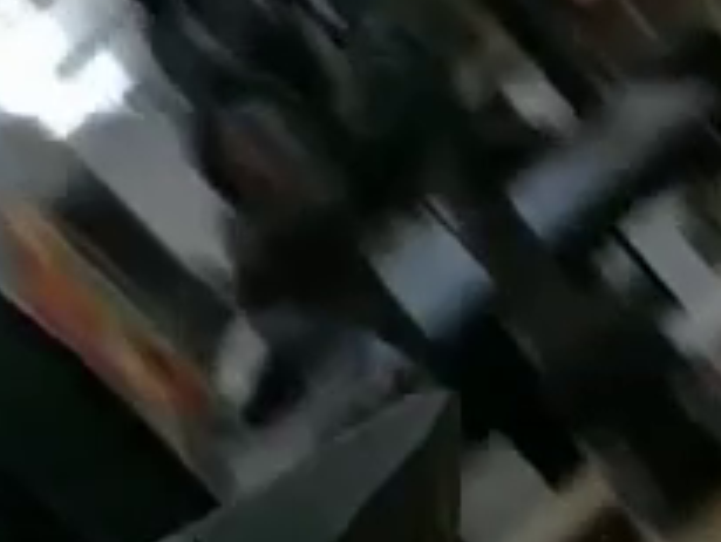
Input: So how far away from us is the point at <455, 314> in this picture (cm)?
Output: 125.2cm.
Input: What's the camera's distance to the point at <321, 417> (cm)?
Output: 160.2cm.
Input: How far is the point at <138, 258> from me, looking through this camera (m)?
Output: 5.257m.
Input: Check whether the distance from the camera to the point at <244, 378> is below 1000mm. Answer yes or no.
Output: No.
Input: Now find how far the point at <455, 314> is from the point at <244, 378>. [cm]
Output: 117.5cm.
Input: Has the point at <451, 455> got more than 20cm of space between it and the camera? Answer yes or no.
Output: No.
